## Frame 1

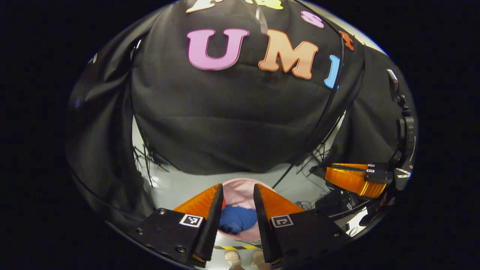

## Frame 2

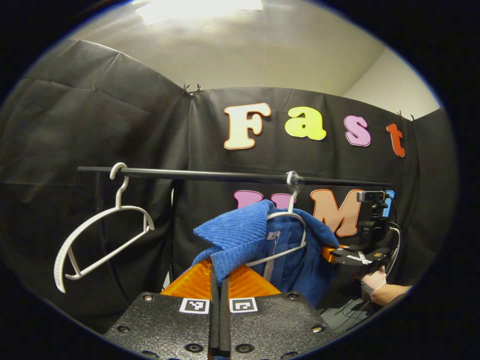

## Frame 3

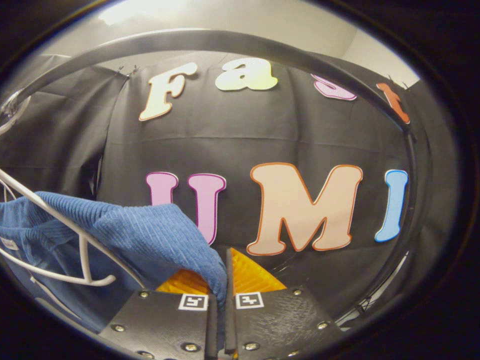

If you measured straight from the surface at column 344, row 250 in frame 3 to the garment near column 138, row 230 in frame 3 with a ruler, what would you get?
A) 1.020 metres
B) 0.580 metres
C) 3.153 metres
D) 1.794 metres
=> B)
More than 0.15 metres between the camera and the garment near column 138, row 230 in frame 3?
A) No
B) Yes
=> A)
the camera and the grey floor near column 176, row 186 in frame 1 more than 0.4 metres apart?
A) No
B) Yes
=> B)
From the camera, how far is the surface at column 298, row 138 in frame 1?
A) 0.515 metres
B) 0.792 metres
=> B)
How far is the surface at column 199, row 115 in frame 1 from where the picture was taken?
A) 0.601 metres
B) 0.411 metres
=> A)
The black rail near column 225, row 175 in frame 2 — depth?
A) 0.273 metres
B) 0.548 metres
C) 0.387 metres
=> A)
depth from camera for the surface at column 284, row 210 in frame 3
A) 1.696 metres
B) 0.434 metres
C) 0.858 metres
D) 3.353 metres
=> B)
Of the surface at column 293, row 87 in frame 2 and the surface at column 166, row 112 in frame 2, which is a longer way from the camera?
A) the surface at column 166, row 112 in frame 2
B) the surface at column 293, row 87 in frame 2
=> B)
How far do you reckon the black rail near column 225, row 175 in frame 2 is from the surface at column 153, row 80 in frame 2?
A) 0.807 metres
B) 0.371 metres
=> A)
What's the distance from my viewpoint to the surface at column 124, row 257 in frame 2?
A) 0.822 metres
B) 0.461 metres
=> B)
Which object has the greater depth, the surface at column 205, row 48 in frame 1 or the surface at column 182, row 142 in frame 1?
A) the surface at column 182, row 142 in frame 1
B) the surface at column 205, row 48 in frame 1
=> A)
